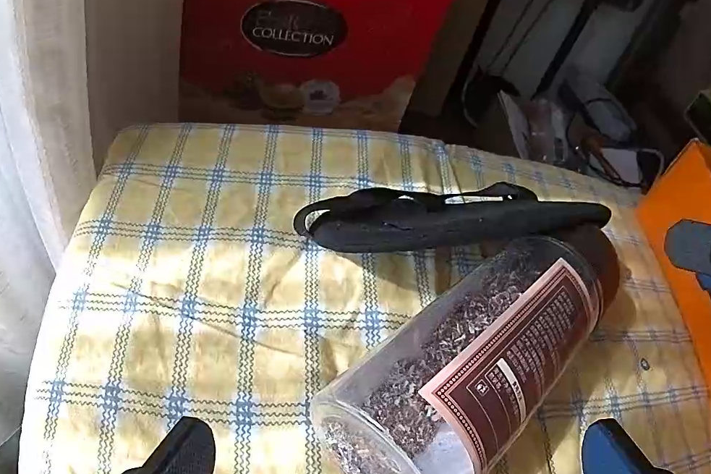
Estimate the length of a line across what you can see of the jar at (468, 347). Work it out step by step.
Real size ≈ 5.7 cm
Edge pixels: (432, 302), (527, 421)
Apparent size = sqrt((527 - 432)^2 + (421 - 302)^2) = 152 px
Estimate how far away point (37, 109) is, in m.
0.151
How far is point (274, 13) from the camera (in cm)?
39.8
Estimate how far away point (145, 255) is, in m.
0.198
